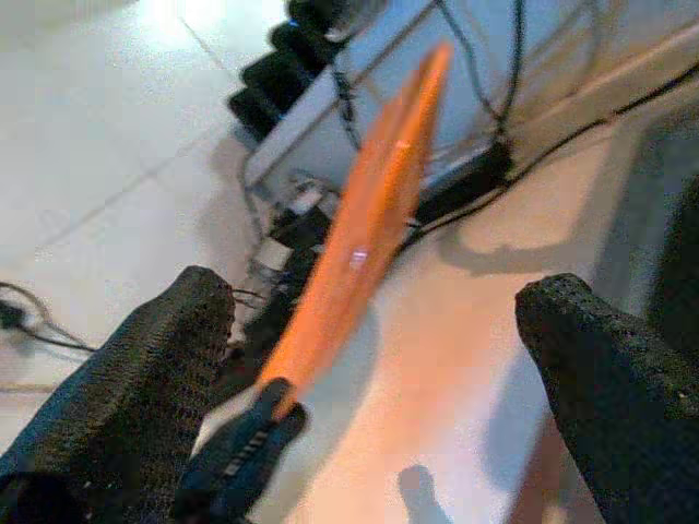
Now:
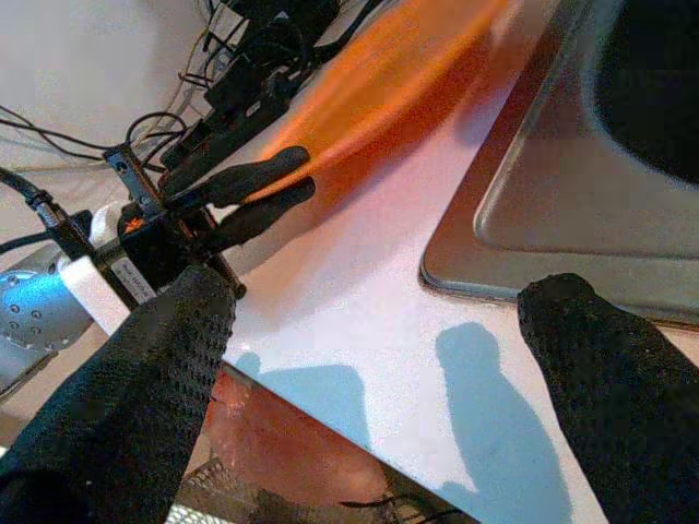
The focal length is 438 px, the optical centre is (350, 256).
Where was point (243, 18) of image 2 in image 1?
[287, 248]
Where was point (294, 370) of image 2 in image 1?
out of view
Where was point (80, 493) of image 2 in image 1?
on the gripper
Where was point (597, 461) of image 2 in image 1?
on the gripper
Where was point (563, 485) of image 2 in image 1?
out of view
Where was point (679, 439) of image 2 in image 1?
on the gripper
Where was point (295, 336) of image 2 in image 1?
out of view
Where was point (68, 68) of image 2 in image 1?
[128, 289]
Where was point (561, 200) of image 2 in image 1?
out of view
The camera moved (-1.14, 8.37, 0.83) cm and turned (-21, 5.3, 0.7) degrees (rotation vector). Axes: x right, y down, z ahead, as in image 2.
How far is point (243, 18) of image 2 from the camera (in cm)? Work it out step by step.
In image 1: (287, 248)
Lens distortion: small
Without the rotation = (287, 248) rotated by (21, -5.3, -0.7) degrees = (237, 78)
Shift in y = 78 - 18 = 60 px
Pixels from centre = 78 - 256 = -178 px
Depth = (focal length * move down - pixels from centre * move ahead) / shift = (438 * 8.37 - (-178) * 0.83) / 60 = (3666.06 - (-147.74)) / 60 = 3813.8 / 60 = 63.6 cm
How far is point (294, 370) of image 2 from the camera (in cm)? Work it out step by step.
In image 1: out of view, so can't triangulate
Depth by eye ≈ 21.8 cm
